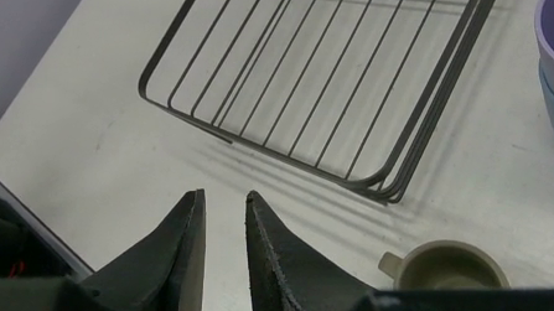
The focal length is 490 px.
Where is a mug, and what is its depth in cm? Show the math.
Position in the image: (436, 265)
Opposite edges: (379, 265), (497, 265)
Span in the image = 497 - 379 = 118 px
True span ~ 7.3 cm
Depth = focal length * true span / span in the image = 490 * 7.3 / 118 = 30.3 cm
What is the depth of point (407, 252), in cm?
36.5
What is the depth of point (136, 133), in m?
0.59
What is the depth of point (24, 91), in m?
0.79
